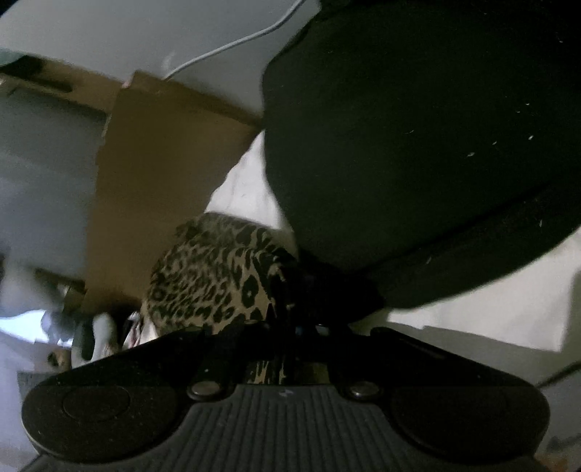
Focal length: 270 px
### Measure the straight-line distance from the surface at [238, 141] to the surface at [220, 155]. Round it.
approx. 4 centimetres

### The surface at [332, 231] from the surface at [309, 100], distance? Round it.
approx. 11 centimetres

### Measure the straight-line distance from the surface at [325, 75] to the surface at [391, 35]. Round it.
approx. 6 centimetres

### Ranking the surface at [309, 100] and the surface at [391, 35] by distance from the camera, which comes out farther?
the surface at [309, 100]

### In this picture, how far from the camera is the surface at [332, 231]? Round it.
approx. 16 centimetres

### What distance is the surface at [220, 155] from the camera at? Round it.
approx. 38 centimetres

